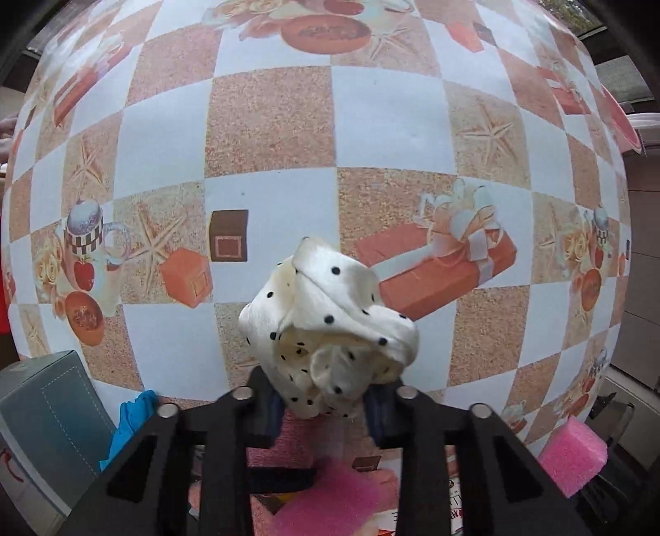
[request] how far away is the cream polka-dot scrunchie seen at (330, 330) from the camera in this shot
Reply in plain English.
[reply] The cream polka-dot scrunchie seen at (330, 330) sits 7.4 centimetres from the camera.
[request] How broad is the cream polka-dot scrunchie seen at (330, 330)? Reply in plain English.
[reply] From the image, the width of the cream polka-dot scrunchie seen at (330, 330) is estimated at 5.2 centimetres.
